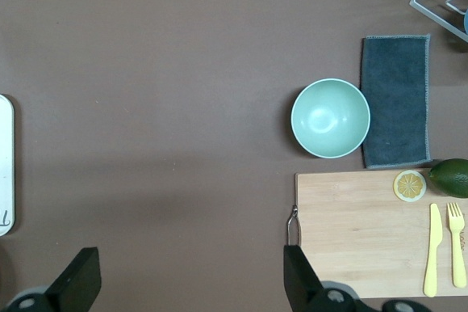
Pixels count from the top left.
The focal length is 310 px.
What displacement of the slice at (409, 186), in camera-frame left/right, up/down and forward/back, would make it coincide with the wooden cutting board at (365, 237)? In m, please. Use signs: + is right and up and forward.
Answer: -0.078, -0.094, 0.006
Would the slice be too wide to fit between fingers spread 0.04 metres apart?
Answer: Yes.
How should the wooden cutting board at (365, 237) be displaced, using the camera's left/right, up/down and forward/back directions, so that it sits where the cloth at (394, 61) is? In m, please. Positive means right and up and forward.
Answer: 0.052, 0.322, -0.005
